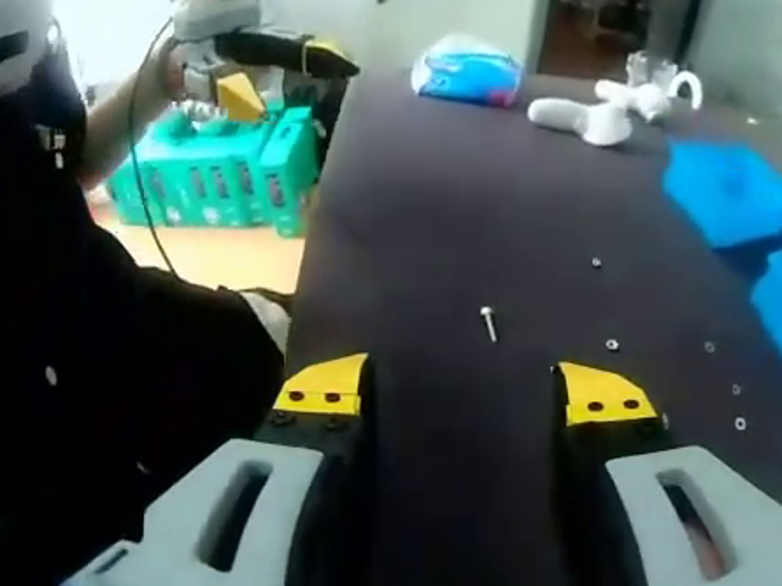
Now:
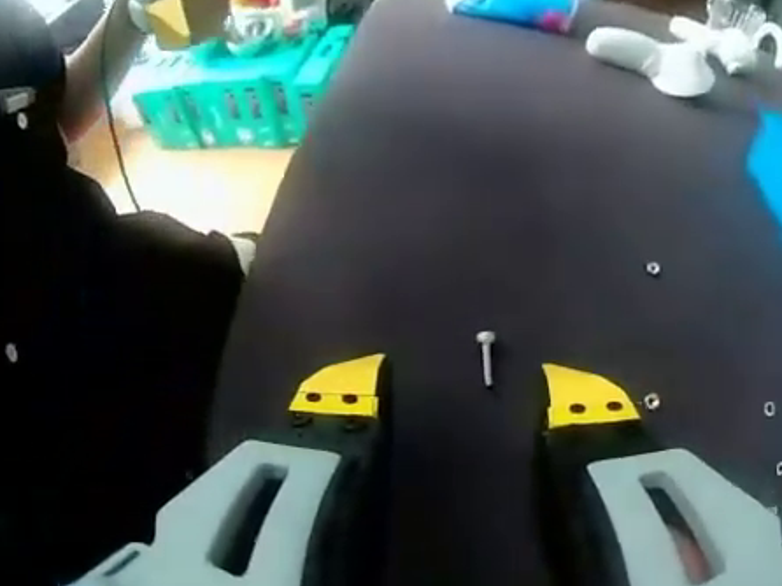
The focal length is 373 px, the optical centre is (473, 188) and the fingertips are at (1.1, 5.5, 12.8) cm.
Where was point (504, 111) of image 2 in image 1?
[471, 168]
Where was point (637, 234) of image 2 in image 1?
[581, 243]
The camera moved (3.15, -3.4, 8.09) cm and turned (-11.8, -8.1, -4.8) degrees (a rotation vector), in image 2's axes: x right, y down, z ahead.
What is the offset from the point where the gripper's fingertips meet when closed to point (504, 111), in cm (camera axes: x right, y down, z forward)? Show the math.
Match in image 1: (471, 168)
Lens distortion: small
With the camera's turn undone = (471, 168) rotated by (11.8, 8.1, 4.8) degrees = (530, 91)
Shift in x = 530 − 504 = 26 px
Pixels from centre = 530 − 473 = 57 px
Depth = (focal length × move right − pixels from centre × move ahead) ÷ shift = (373 × 3.15 − 57 × 8.09) ÷ 26 = (1174.95 − 461.13) ÷ 26 = 713.82 ÷ 26 = 27.5 cm
Right of the camera ≈ 2.3 cm
Down from the camera ≈ -5.8 cm
Offset = (right, down, depth) − fingertips = (2.3, -5.8, 27.5) − (1.1, 5.5, 12.8) = (1.2, -11.3, 14.7) cm
Between the fingers? no
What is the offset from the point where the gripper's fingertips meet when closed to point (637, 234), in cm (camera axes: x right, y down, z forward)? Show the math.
Match in image 1: (581, 243)
Lens distortion: small
With the camera's turn undone = (581, 243) rotated by (11.8, 8.1, 4.8) degrees = (637, 178)
Shift in y = 178 − 234 = -56 px
Pixels from centre = 178 − 188 = -10 px
Depth = (focal length × move down − pixels from centre × move ahead) ÷ shift = (373 × (-3.4) − (-10) × 8.09) ÷ (-56) = (-1268.2 − (-80.9)) ÷ (-56) = -1187.3 ÷ (-56) = 21.2 cm
Right of the camera ≈ 10.1 cm
Down from the camera ≈ 2.8 cm
Offset = (right, down, depth) − fingertips = (10.1, 2.8, 21.2) − (1.1, 5.5, 12.8) = (9.0, -2.7, 8.4) cm
Between the fingers? no
